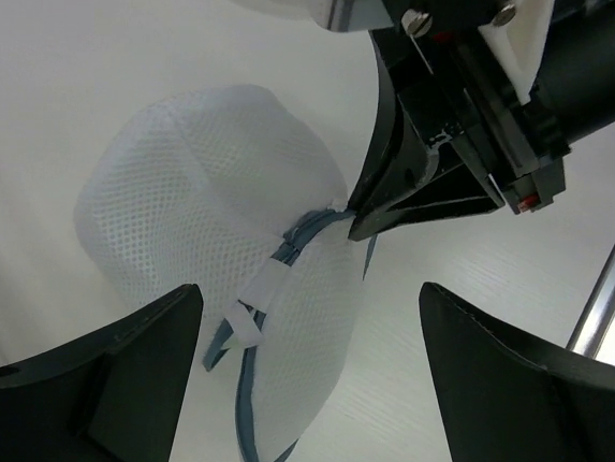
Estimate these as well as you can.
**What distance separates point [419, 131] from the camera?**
12.8 centimetres

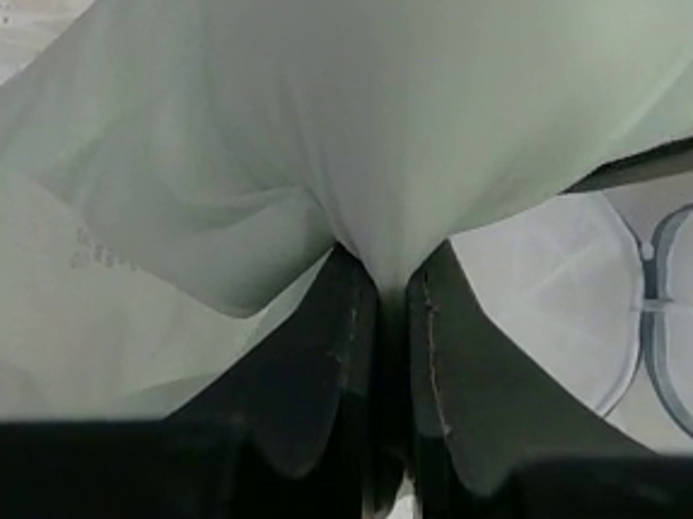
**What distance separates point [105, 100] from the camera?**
17.2 centimetres

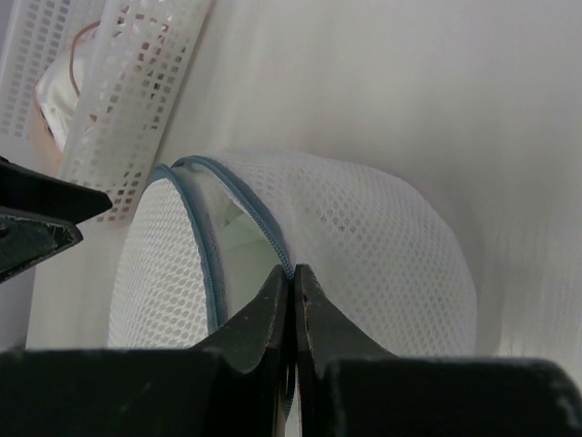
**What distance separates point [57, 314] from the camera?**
59.6 centimetres

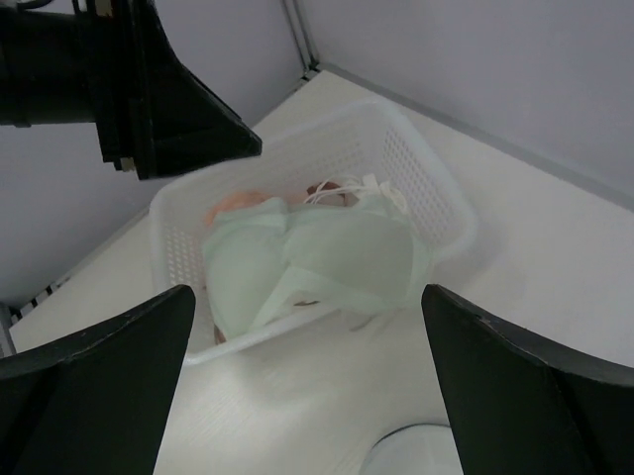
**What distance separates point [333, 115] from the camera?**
52.0 centimetres

